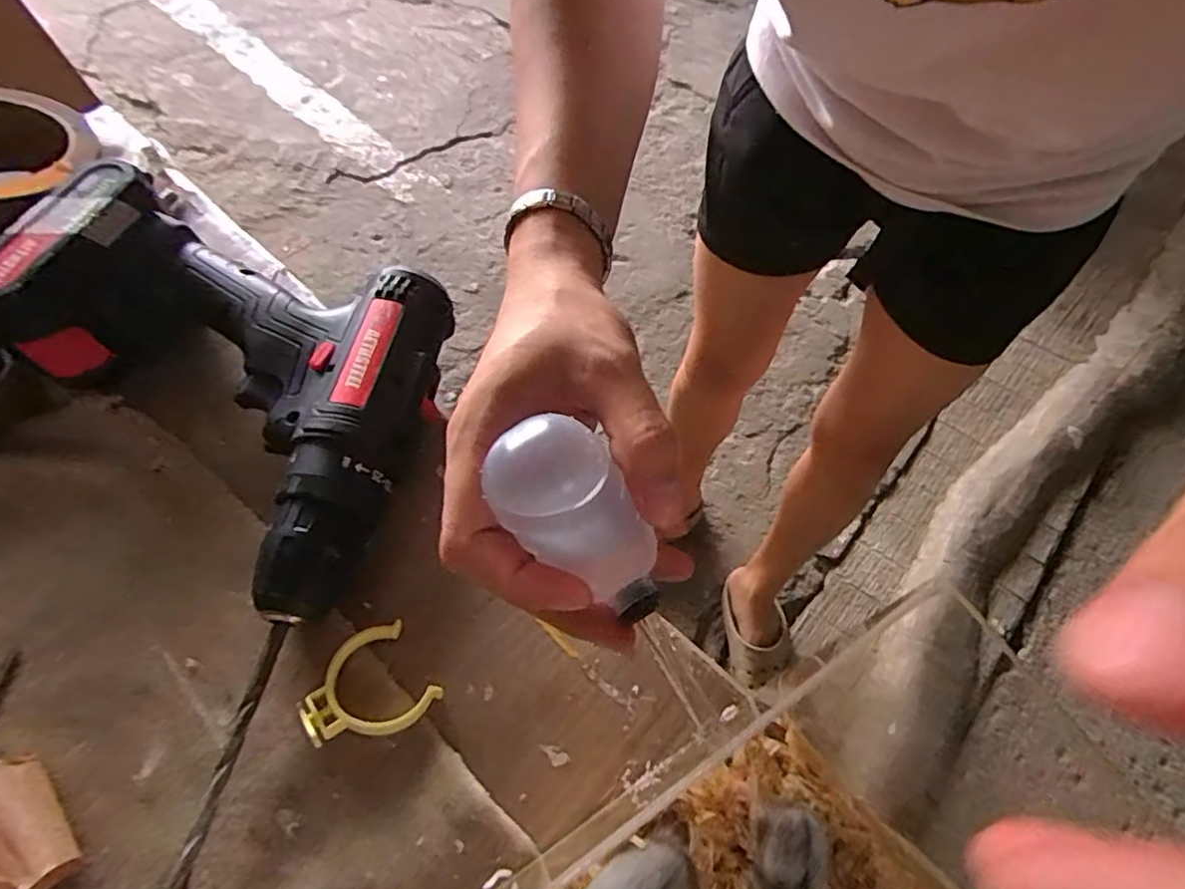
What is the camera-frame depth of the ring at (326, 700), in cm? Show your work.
Opposite edges: (400, 621), (315, 746)
Real size across the line of sight ≈ 6.3 cm
Apparent size = sqrt((400 - 315)^2 + (746 - 621)^2) = 151 px
Focal length ≈ 620 px
Depth = focal length * real size / apparent size = 620 * 6.3 / 151 = 25.9 cm
